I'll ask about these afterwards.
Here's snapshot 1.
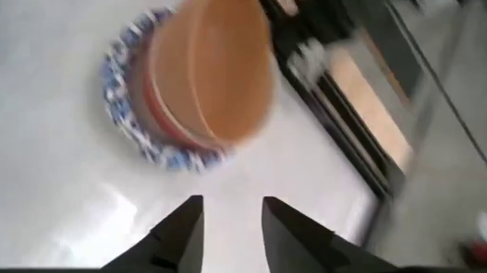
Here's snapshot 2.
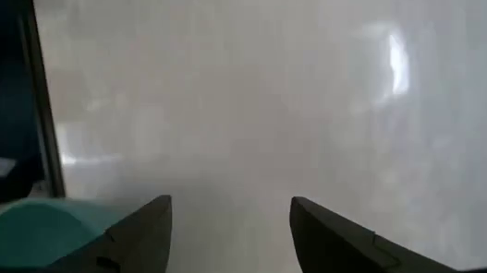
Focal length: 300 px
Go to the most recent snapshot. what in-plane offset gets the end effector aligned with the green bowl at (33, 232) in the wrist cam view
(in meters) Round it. 0.16 to the left, 0.10 down
